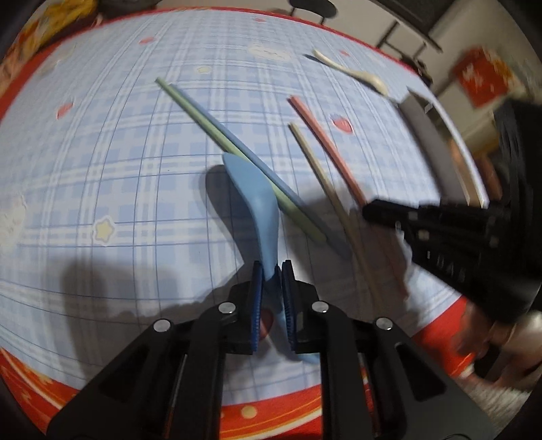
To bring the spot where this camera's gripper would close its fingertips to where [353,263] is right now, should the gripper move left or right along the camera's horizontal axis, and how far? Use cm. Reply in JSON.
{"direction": "right", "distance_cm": 6.4}

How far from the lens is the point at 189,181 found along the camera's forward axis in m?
0.136

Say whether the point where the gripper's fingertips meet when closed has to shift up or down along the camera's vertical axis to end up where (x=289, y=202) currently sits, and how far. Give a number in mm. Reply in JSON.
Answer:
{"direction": "up", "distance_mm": 45}

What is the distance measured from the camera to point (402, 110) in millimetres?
266

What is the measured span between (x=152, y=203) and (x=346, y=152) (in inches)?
6.86

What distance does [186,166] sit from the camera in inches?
5.47

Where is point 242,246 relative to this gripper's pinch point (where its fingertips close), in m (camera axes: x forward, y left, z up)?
(0.002, 0.018, 0.016)

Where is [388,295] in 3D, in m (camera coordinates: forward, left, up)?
(0.149, -0.101, -0.067)

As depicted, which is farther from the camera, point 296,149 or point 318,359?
point 296,149

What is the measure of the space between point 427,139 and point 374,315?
0.269m

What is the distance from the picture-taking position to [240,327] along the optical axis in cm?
7.1

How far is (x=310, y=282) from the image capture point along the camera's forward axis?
136 mm

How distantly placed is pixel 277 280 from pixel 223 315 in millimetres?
53

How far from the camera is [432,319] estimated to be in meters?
0.155

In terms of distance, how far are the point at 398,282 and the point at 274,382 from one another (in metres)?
0.134

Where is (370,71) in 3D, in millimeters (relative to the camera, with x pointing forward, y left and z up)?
(297, -192, 281)

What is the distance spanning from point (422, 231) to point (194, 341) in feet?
0.415

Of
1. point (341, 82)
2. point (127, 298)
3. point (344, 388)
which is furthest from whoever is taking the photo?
point (341, 82)

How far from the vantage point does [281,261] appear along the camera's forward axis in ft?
0.443

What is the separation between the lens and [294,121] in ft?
0.597

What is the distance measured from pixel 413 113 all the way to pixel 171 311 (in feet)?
1.281

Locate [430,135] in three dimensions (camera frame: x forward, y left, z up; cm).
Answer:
(22.6, -23.8, 12.2)

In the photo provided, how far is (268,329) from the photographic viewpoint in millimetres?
118

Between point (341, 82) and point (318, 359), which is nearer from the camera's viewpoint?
point (318, 359)

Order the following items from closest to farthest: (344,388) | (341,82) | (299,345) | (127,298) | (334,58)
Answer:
1. (344,388)
2. (299,345)
3. (127,298)
4. (341,82)
5. (334,58)

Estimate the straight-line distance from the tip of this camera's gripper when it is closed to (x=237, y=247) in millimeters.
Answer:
26

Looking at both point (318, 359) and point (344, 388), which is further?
point (318, 359)
